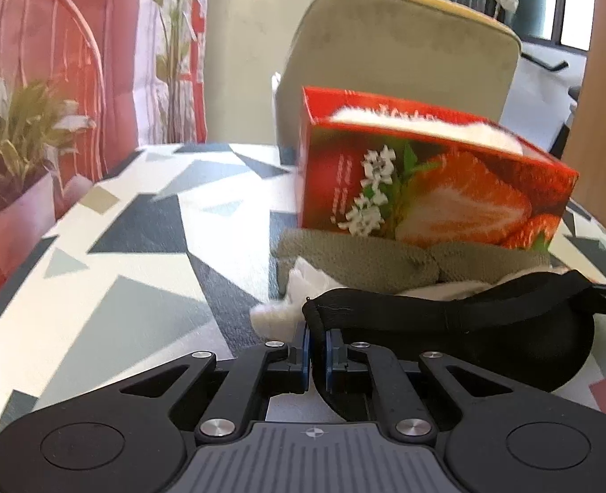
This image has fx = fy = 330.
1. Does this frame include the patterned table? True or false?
True
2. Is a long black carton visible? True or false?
False
